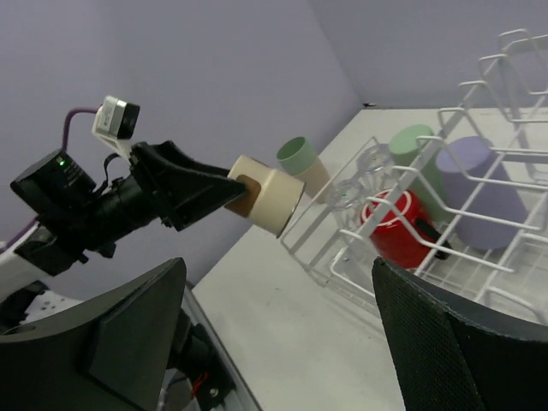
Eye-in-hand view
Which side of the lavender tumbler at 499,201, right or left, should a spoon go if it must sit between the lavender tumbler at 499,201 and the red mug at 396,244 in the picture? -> left
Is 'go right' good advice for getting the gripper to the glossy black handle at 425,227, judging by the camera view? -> yes
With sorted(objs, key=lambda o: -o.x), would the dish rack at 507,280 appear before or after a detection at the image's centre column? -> before
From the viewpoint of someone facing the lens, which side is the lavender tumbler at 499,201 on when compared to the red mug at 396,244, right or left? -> left
